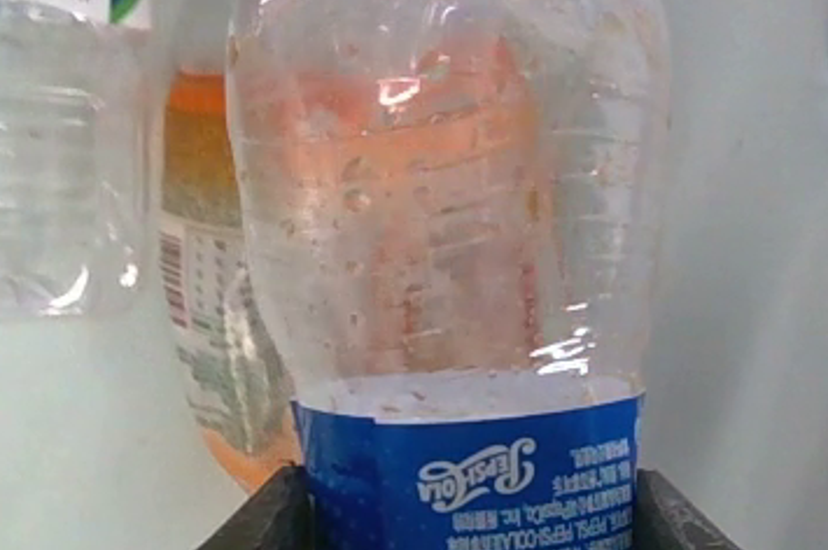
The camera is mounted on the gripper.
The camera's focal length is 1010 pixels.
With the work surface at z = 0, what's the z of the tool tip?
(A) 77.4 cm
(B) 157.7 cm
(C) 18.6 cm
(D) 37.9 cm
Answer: (C)
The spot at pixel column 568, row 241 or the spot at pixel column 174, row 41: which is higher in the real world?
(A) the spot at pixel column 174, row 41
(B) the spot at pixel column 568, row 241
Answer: (B)
